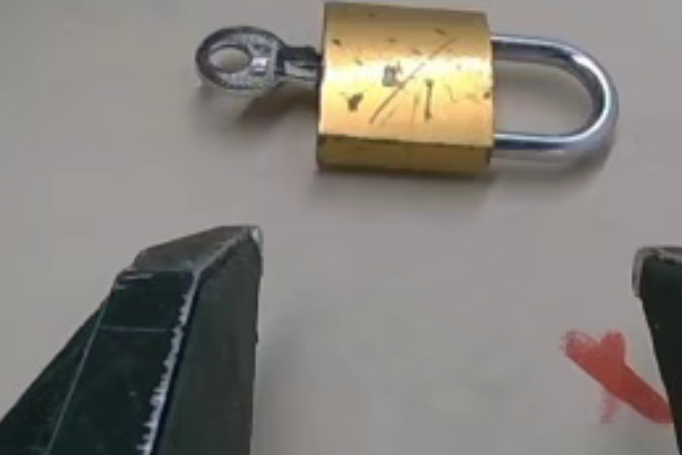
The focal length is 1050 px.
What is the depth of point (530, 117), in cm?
14.7
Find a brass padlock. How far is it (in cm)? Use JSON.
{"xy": [404, 74], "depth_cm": 13.9}
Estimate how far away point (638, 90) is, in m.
0.149
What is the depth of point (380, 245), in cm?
13.4
